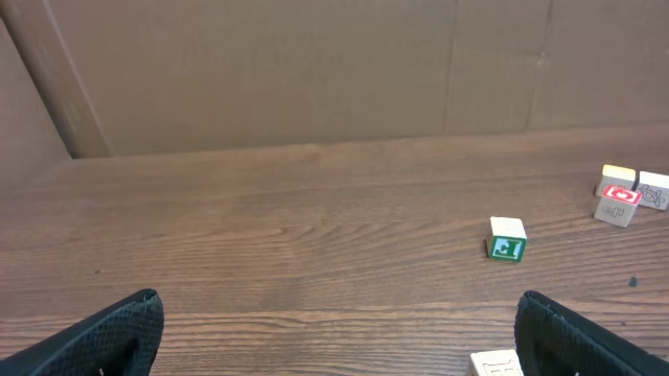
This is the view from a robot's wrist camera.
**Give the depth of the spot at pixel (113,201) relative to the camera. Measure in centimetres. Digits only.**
49.4

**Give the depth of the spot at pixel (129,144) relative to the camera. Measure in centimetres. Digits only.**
67.5

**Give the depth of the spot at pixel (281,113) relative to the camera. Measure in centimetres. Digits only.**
61.5

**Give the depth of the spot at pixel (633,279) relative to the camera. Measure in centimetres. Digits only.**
29.8

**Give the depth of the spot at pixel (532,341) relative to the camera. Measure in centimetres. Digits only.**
7.8

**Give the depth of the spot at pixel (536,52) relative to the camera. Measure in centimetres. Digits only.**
53.9

